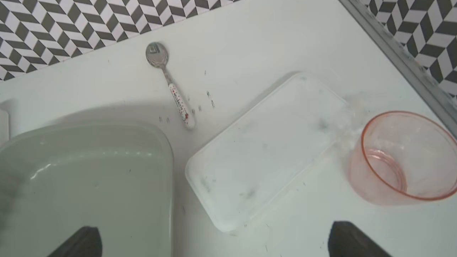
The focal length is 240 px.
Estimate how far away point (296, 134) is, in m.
0.289
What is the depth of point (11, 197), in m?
0.324
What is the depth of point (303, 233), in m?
0.255
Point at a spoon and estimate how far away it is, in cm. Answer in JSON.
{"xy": [173, 87], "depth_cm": 38.3}
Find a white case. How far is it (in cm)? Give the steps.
Location: (266, 150)
Endpoints: (200, 202), (341, 97)
Apparent span = sqrt((341 - 200)**2 + (202 - 97)**2) = 176 px
True span ~ 21.1 cm
Depth = focal length * true span / apparent span = 240 * 21.1 / 176 = 28.8 cm
